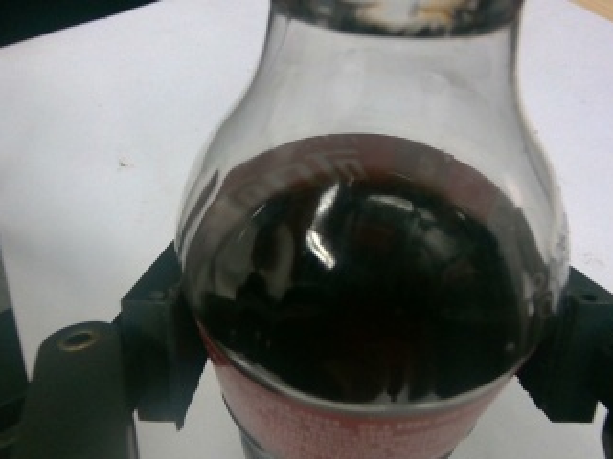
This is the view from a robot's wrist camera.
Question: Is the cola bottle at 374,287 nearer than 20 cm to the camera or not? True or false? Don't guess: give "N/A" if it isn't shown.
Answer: True.

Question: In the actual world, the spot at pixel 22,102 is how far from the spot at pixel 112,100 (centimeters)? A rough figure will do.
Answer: Best guess: 7 cm.

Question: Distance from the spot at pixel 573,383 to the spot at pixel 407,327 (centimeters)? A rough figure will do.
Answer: Estimated: 4 cm.

